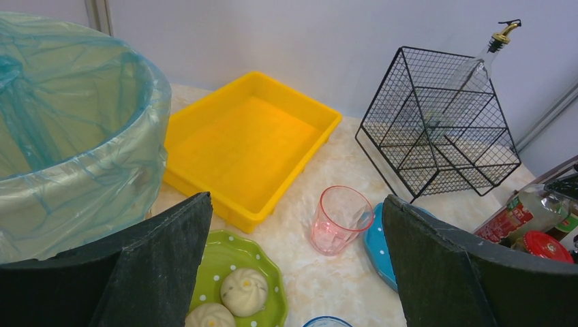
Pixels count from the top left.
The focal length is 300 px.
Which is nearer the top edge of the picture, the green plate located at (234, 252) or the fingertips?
the fingertips
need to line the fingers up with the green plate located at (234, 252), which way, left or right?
left
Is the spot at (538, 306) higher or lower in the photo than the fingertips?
lower
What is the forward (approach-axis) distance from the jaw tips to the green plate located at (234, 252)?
9.3cm
